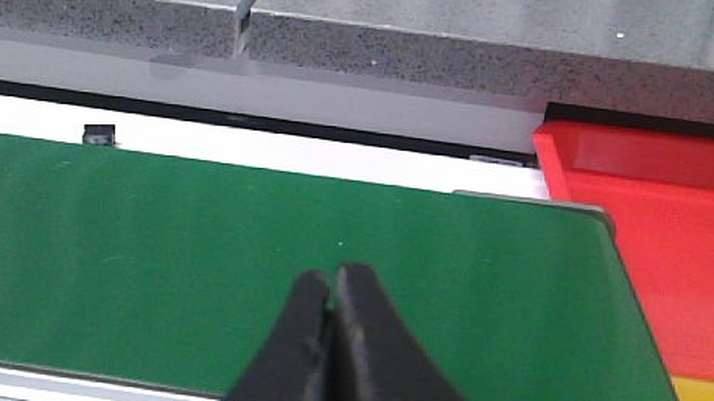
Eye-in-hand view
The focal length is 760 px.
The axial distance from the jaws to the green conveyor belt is 16.8 cm.
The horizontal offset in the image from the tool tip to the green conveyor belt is 9.2 cm to the left.
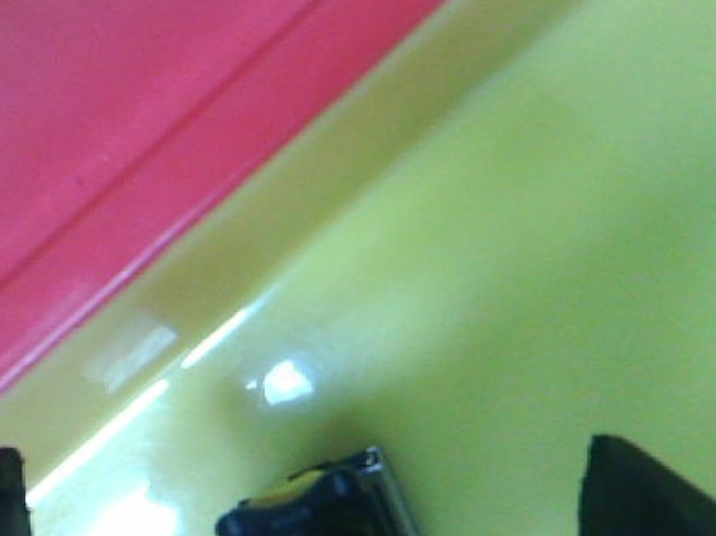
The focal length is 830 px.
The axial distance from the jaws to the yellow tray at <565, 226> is 6.2 cm.
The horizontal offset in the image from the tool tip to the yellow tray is 4.9 cm to the right.
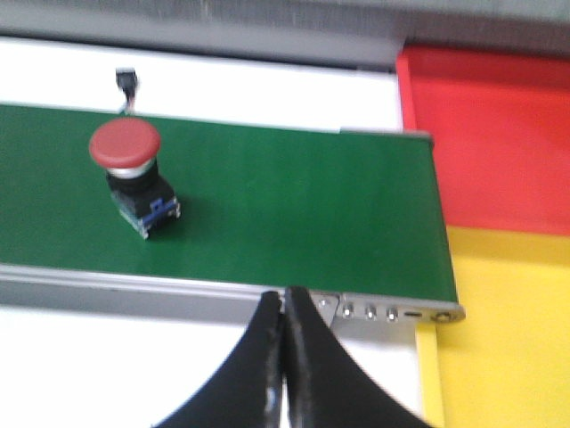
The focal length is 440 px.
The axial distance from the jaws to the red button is 14.6 cm.
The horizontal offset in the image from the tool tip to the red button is 9.1 cm to the left.
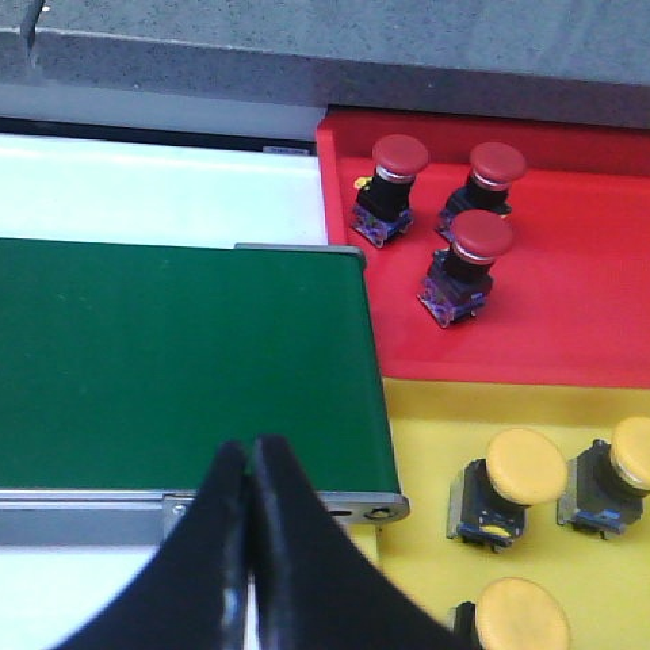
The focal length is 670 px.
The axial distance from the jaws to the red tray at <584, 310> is 34.6 cm.
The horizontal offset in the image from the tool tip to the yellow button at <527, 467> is 12.5 cm to the right.
